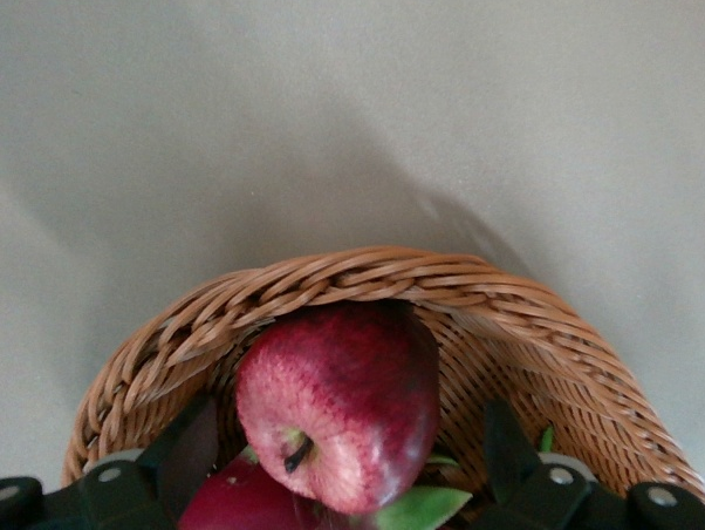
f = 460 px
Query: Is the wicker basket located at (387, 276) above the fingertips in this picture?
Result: yes
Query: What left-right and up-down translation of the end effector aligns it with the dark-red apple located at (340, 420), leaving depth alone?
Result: left by 0.2 centimeters, then up by 1.2 centimeters
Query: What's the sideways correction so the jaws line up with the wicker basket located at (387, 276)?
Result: right by 1.3 centimeters
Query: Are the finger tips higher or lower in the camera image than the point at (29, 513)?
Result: higher
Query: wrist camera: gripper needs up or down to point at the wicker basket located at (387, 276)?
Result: up
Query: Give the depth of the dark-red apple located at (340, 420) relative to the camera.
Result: 14.1 centimeters
